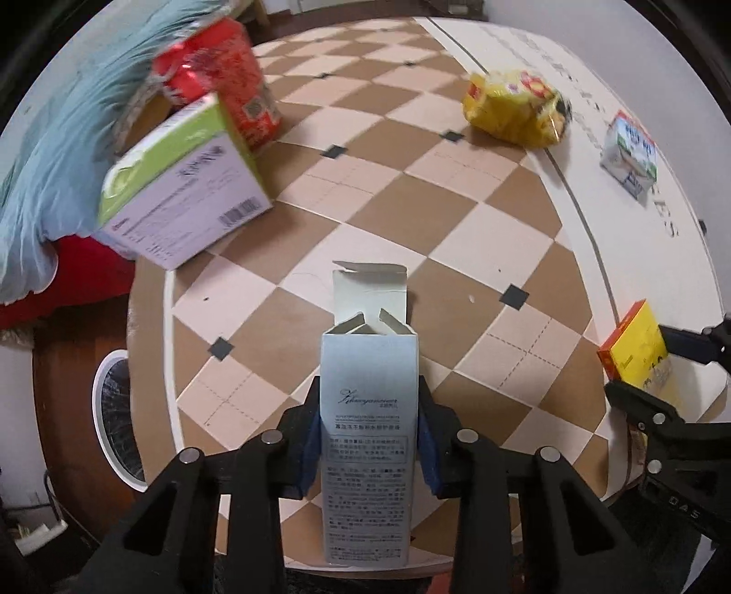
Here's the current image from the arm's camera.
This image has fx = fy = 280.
Taking 0.2 meters as the threshold, is the point at (282, 211) beyond it from the camera? Yes or no?
Answer: no
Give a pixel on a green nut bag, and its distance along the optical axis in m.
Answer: I can't see the green nut bag here.
Point to the green-and-white box, then give the depth in m.
Answer: (183, 192), 0.134 meters
I'm checking: the point at (363, 257) further than 0.3 meters from the camera? Yes or no?
Answer: no
Guess how far the pale grey carton at (368, 462) is from the lens.
Answer: 0.084 meters
